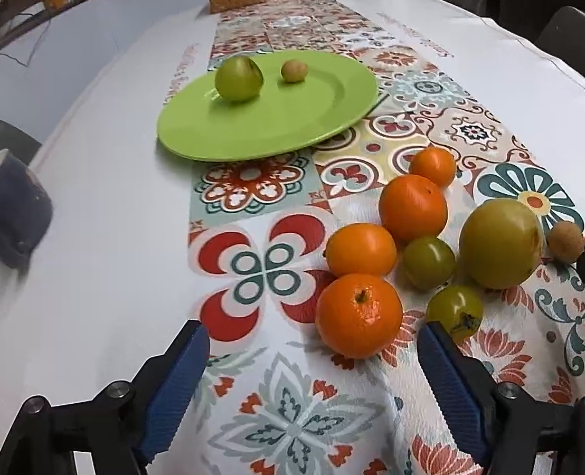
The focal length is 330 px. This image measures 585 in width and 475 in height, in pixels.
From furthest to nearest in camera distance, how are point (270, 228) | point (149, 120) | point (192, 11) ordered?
point (192, 11)
point (149, 120)
point (270, 228)

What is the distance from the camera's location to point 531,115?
0.845ft

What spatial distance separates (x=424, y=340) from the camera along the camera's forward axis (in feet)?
0.352

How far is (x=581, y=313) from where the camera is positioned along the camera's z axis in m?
0.134

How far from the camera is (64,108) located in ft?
3.400

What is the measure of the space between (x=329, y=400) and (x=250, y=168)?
0.180 meters

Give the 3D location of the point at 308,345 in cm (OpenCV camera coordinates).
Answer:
(0.8, 5.5, 15.9)

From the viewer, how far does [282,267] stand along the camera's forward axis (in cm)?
19.0

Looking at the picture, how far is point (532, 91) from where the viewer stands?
29.2cm

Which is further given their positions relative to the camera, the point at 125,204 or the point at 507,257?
the point at 125,204

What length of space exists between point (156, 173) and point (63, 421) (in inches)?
9.63

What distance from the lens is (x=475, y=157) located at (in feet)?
0.743

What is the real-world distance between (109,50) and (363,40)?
1.716m

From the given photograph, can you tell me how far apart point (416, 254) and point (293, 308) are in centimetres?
7.1

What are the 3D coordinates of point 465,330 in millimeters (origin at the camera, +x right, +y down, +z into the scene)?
(78, 43, 129)

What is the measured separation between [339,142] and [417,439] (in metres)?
0.219

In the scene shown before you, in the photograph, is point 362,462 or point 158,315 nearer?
point 362,462

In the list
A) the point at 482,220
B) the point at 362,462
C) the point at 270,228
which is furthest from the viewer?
the point at 270,228

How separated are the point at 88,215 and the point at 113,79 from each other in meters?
0.420

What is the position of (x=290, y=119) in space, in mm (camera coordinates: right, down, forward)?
(-3, -107, 279)

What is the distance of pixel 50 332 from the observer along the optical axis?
184 mm

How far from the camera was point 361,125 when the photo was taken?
26.8 cm

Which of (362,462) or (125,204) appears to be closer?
(362,462)
